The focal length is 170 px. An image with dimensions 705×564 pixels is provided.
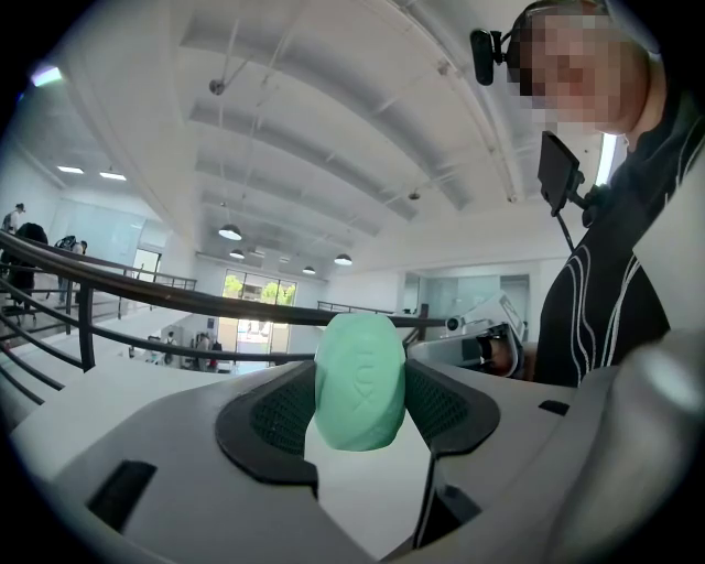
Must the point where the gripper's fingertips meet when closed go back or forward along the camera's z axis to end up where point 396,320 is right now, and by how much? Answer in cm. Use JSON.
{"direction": "forward", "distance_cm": 103.8}

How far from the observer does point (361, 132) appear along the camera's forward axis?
2.26m

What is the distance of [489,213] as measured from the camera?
3.06 meters

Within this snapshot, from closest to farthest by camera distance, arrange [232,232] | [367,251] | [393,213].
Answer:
[232,232]
[393,213]
[367,251]

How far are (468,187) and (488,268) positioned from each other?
2.52 m

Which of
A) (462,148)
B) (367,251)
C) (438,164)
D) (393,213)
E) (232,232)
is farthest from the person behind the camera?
(367,251)

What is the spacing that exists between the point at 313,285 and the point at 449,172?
6.14 metres

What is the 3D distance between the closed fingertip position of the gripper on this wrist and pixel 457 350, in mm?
86

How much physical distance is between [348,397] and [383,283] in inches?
207.48

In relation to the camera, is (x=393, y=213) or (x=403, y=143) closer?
(x=403, y=143)

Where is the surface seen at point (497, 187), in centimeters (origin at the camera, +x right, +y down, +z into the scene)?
(282.7, -188.7, 250.0)

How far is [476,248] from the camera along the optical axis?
3.22 metres

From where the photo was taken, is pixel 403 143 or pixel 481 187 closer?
pixel 403 143

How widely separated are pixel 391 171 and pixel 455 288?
4206 millimetres

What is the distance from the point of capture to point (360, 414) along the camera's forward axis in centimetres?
7.6

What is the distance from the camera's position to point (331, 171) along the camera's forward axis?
3.14 meters

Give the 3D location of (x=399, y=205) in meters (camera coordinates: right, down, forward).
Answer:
(1.159, -2.064, 4.223)

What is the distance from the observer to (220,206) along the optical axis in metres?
4.04

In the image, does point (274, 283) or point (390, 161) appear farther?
point (274, 283)

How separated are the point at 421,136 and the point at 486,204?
7.367ft

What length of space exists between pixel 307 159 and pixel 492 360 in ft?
12.68

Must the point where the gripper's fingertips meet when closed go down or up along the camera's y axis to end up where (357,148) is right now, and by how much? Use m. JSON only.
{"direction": "up", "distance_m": 2.547}

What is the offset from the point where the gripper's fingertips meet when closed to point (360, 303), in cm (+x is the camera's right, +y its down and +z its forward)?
(14.5, 72.3, 573.9)

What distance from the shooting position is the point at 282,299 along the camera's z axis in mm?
6392

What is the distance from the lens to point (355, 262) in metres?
6.22

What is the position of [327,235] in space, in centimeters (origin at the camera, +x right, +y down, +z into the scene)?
(-104.0, -168.3, 588.6)

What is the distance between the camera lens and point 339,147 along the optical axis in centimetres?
266.6
